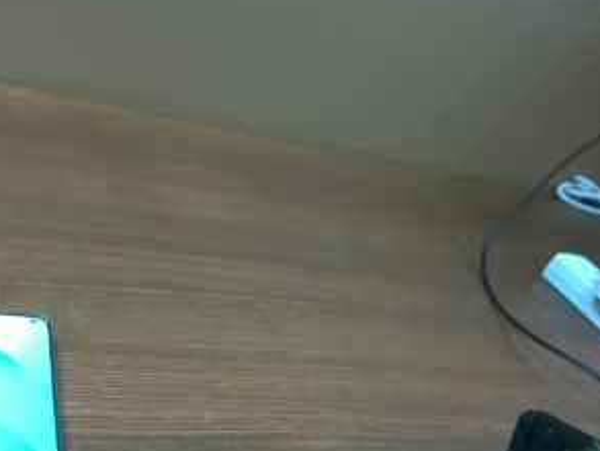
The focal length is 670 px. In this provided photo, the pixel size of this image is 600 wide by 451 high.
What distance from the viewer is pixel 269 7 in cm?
62.6

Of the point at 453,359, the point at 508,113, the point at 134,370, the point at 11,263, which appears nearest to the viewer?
the point at 134,370

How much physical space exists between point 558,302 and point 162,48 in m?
0.429

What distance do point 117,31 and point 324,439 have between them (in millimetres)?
403

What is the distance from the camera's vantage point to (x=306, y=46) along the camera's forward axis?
2.181ft

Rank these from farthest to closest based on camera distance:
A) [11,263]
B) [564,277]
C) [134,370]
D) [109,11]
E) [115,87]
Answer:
[564,277], [115,87], [109,11], [11,263], [134,370]

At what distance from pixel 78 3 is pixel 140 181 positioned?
0.577 ft

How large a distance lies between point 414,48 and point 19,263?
492 millimetres

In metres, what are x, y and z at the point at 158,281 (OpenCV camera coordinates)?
(-0.091, 0.036, 0.417)

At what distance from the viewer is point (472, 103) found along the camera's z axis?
0.792m

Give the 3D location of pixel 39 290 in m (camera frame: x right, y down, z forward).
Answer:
(-0.148, 0.037, 0.361)

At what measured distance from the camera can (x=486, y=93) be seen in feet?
2.599

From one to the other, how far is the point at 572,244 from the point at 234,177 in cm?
41.3

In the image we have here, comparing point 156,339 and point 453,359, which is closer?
point 156,339

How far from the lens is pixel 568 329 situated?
60.2cm

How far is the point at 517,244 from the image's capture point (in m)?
0.723

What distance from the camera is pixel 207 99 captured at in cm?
65.7

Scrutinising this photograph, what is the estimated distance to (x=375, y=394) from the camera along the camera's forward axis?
415 mm

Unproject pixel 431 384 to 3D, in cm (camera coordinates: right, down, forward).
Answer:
(8.2, 10.2, 44.9)

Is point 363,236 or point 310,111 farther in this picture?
point 310,111

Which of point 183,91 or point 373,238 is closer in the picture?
point 373,238

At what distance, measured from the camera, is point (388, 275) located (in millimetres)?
551

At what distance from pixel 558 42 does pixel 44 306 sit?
65.6cm
